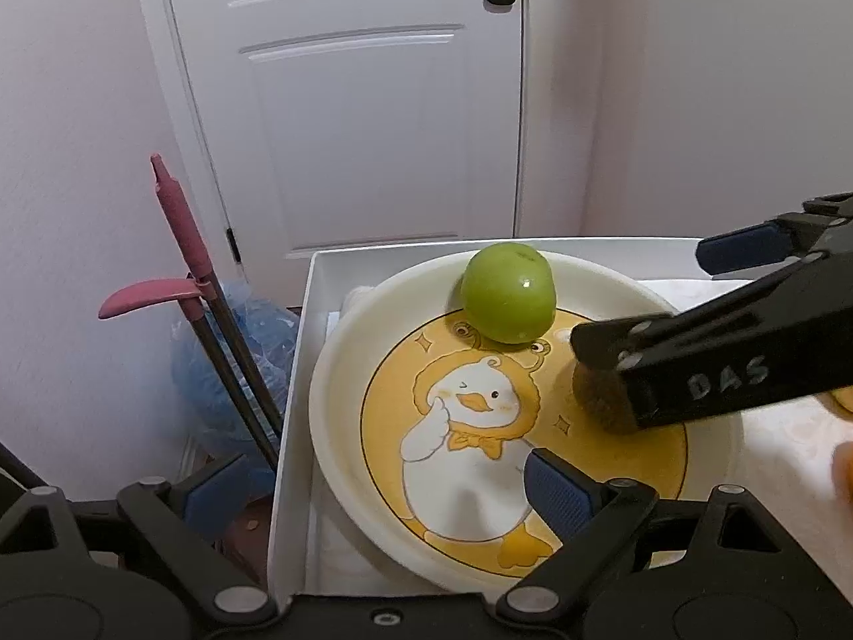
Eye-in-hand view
Input: If only the left half of the picture were blacked out, would the blue bag at <200, 379> be mostly blacked out too?
Output: Yes.
Input: Which direction, right or left, would a camera pan that heads toward the kiwi?
Output: Right.
Input: If this photo were rotated 180 degrees, would the kiwi end up right of centre?
Output: No.
Input: In top-left-origin pixel coordinates, is the y of the green apple minus the y of the kiwi positive or negative?
Output: Negative.
